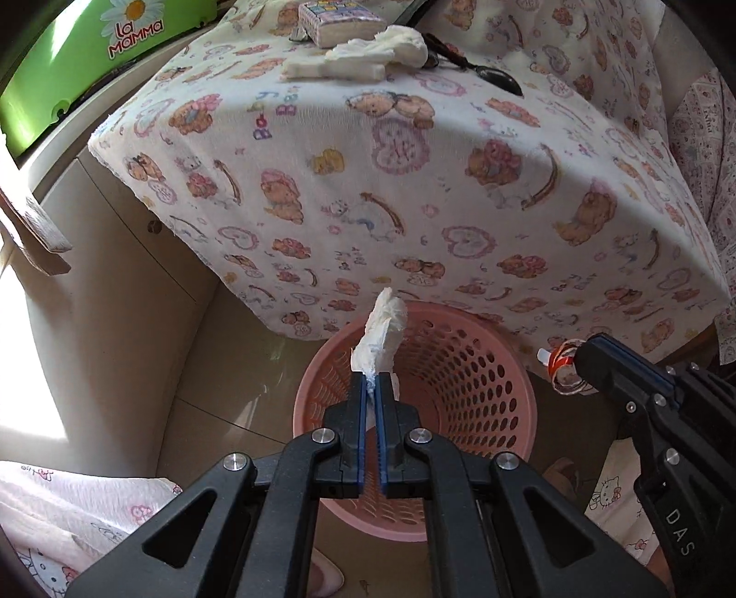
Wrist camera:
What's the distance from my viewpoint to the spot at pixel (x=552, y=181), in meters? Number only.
0.097
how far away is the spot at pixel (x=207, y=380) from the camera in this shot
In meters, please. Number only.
0.450
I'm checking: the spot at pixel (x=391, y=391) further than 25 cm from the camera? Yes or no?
no
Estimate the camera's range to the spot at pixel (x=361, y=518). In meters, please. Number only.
0.204
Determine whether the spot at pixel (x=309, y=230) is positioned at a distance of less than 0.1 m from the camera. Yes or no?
no
